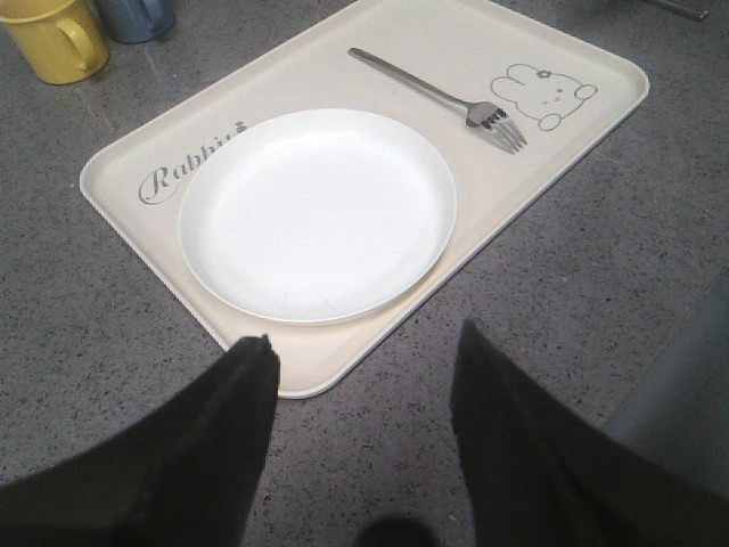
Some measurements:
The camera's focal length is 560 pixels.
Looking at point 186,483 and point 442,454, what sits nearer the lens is point 186,483.
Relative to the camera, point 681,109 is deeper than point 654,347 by 0.112 m.
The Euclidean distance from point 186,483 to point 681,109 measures 0.462 m.
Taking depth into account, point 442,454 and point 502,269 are 0.123 m apart.
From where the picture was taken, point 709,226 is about 0.363 m away.
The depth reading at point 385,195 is 0.390 m.
